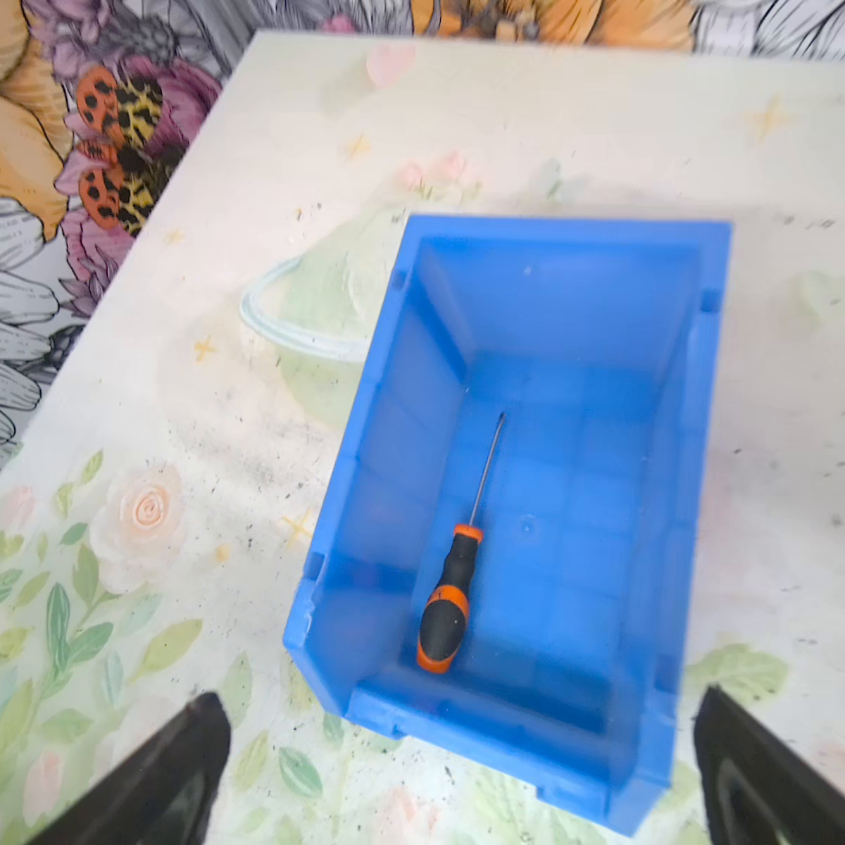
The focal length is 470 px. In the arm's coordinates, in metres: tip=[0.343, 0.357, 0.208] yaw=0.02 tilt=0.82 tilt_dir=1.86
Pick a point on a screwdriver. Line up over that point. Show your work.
Screwdriver: pixel (449, 596)
Spot straight below the gripper: (547, 641)
Gap right in the picture ≈ -0.055 m
Gap up in the picture ≈ 0.024 m
Picture right, in the arm's axes = (cos(yaw), sin(yaw)) = (cos(0.02), sin(0.02)) = (1.000, 0.020)
Picture up, in the arm's axes = (-sin(yaw), cos(yaw)) = (-0.020, 1.000)
Move = gap right · picture right + gap up · picture up = -0.055 · (1.000, 0.020) + 0.024 · (-0.020, 1.000) = (-0.055, 0.023) m
Target = tip + move = (0.343, 0.357) + (-0.055, 0.023) = (0.288, 0.380) m
Distance to move = √((-0.055)² + 0.023²) = 0.060 m
Lined up to begin with (within 0.02 m)? 0.060 ≥ 0.02, so no
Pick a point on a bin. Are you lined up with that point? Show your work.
Bin: pixel (427, 381)
Spot straight below the gripper: (547, 641)
Gap right in the picture ≈ -0.055 m
Gap up in the picture ≈ 0.135 m
Picture right, in the arm's axes = (cos(yaw), sin(yaw)) = (cos(0.02), sin(0.02)) = (1.000, 0.020)
Picture up, in the arm's axes = (-sin(yaw), cos(yaw)) = (-0.020, 1.000)
Move = gap right · picture right + gap up · picture up = -0.055 · (1.000, 0.020) + 0.135 · (-0.020, 1.000) = (-0.058, 0.134) m
Target = tip + move = (0.343, 0.357) + (-0.058, 0.134) = (0.285, 0.491) m
Distance to move = √((-0.058)² + 0.134²) = 0.146 m
Lined up (within 0.02 m)? 0.146 ≥ 0.02, so no
